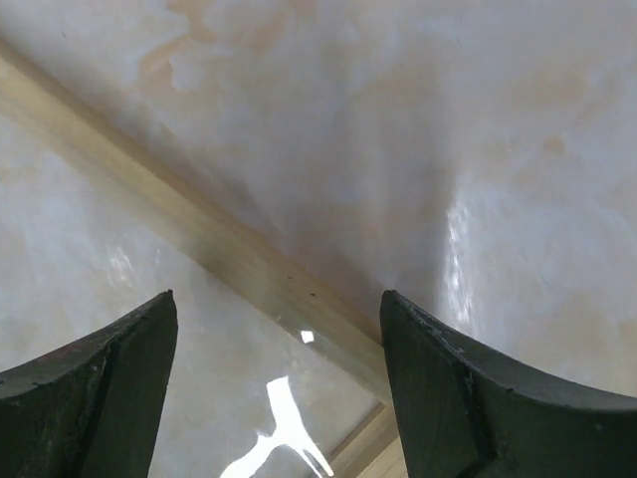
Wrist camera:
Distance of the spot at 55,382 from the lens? Roughly 0.070 m.
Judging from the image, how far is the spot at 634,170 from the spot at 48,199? Best guess: 0.204 m.
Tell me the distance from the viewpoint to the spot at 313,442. Around 0.172 m.
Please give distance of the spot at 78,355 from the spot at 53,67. 0.116 m or so.
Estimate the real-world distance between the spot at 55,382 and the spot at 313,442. About 0.125 m apart.
